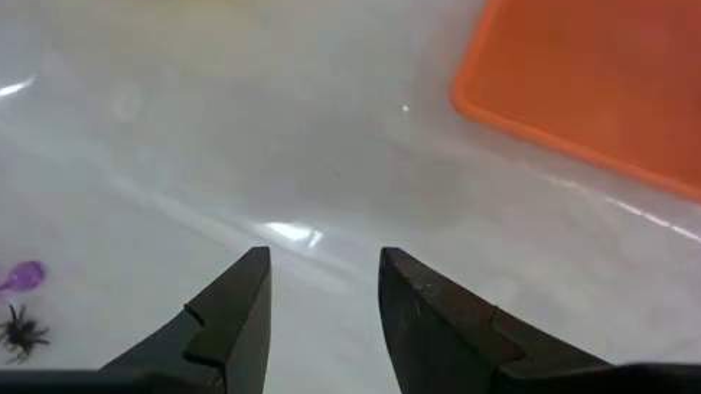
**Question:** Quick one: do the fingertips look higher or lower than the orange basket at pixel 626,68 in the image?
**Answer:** In the image, the fingertips appear lower than the orange basket at pixel 626,68.

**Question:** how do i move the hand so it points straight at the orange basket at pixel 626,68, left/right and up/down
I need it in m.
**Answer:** 0.136 metres to the right and 0.036 metres up.

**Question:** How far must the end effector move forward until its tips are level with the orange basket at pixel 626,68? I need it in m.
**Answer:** The orange basket at pixel 626,68 is 0.115 metres ahead.

